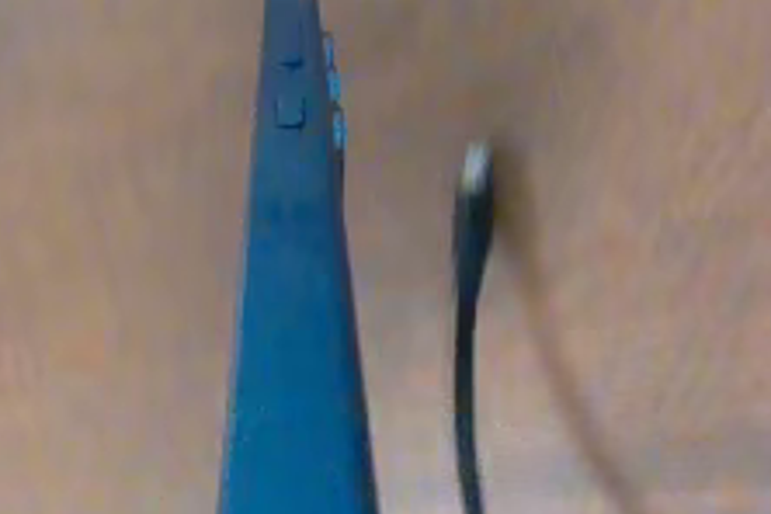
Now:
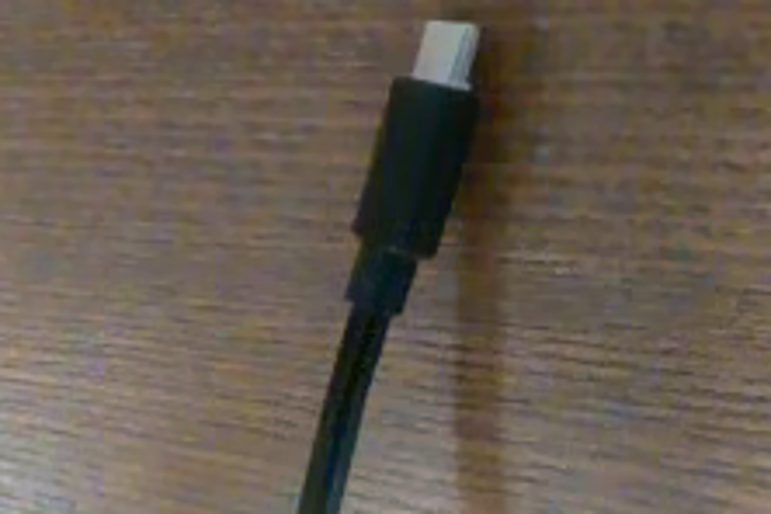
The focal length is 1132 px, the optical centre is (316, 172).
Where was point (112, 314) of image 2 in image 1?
[378, 323]
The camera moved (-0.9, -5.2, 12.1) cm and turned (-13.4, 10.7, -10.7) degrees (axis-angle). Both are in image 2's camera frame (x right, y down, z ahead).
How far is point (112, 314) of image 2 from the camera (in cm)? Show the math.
In image 1: (378, 323)
Lens distortion: small
With the camera's turn undone = (378, 323) rotated by (13.4, -10.7, 10.7) degrees = (162, 47)
Disparity in y = 47 - 314 = -267 px
Pixels from centre = 47 - 172 = -125 px
Depth = (focal length * move down - pixels from centre * move ahead) / disparity = (1132 * (-5.2) - (-125) * 12.1) / (-267) = (-5886.4 - (-1512.5)) / (-267) = -4373.9 / (-267) = 16.4 cm
